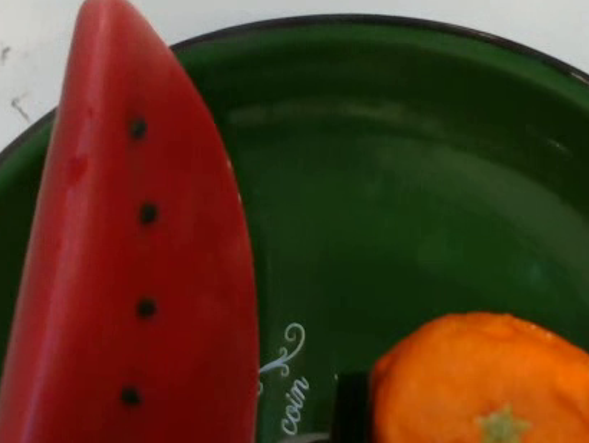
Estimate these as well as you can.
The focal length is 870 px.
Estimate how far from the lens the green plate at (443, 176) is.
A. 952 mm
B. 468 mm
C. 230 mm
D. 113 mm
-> C. 230 mm
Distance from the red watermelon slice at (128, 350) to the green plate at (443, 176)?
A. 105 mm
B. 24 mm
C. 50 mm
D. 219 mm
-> A. 105 mm
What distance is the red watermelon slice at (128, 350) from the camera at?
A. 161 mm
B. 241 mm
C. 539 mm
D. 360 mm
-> A. 161 mm
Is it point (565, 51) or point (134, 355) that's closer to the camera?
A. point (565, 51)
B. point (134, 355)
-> B. point (134, 355)
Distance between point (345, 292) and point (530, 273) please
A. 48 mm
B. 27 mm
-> A. 48 mm
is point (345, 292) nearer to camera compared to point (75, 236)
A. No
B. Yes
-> A. No
